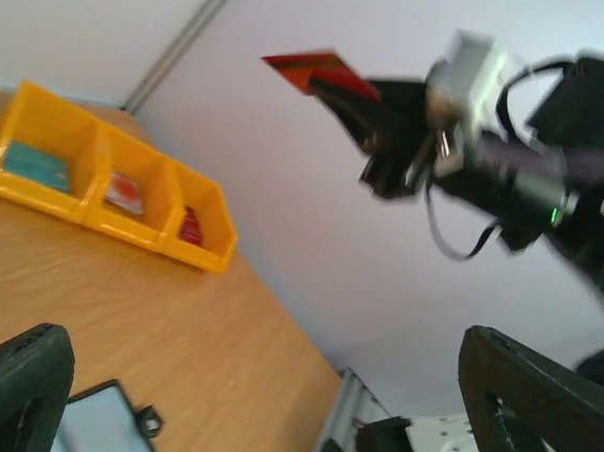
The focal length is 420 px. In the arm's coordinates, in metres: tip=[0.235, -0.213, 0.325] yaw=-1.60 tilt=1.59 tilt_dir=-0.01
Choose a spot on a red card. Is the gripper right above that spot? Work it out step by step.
Red card: at (314, 67)
Spot straight below the gripper: below the picture
Error right in the picture ~ 0.000 m
Error up in the picture ~ 0.236 m
Picture right, in the arm's axes = (cos(yaw), sin(yaw)) = (cos(-1.60), sin(-1.60)) = (-0.029, -1.000)
Picture up, in the arm's axes = (-sin(yaw), cos(yaw)) = (1.000, -0.029)
Move = error right * picture right + error up * picture up = 0.000 * (-0.029, -1.000) + 0.236 * (1.000, -0.029) = (0.236, -0.007) m
Goal = tip + move = (0.235, -0.213) + (0.236, -0.007) = (0.471, -0.220) m
Distance to move = sqrt(0.236**2 + (-0.007)**2) = 0.236 m
Lined up (within 0.02 m)? 0.236 >= 0.02, so no
